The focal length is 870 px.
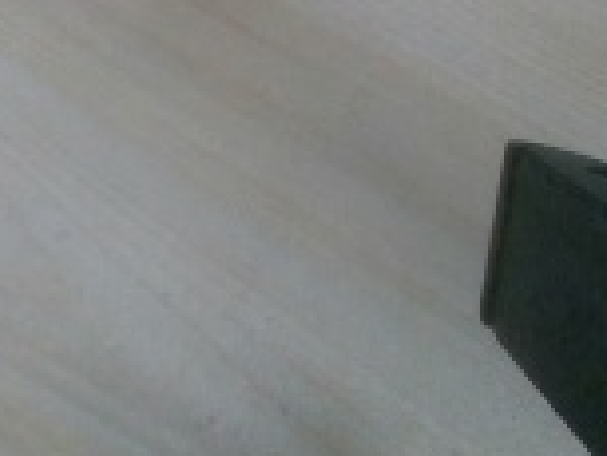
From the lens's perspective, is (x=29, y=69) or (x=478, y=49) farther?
(x=478, y=49)

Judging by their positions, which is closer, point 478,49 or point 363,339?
point 363,339

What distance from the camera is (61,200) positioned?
0.14 m

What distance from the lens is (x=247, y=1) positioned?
168 mm

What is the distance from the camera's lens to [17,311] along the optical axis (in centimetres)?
13.2

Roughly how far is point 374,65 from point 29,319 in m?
0.08

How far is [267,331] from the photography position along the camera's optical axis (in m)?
0.14

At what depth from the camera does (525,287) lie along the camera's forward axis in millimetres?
99

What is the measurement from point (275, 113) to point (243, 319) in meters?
0.04

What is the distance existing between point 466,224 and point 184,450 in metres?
0.06

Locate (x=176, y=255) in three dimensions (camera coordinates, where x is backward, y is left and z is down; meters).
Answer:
(-0.142, 0.021, 0.005)

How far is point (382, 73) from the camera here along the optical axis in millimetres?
166

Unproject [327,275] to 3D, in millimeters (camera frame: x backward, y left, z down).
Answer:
(-145, -3, 7)

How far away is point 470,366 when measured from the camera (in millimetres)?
144

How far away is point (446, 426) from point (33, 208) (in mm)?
72

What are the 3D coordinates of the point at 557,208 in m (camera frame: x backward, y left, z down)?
(-0.093, -0.024, -0.002)

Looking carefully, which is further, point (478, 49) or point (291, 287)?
point (478, 49)

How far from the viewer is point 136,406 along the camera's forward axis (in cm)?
13.0

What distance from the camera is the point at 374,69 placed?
0.17 metres
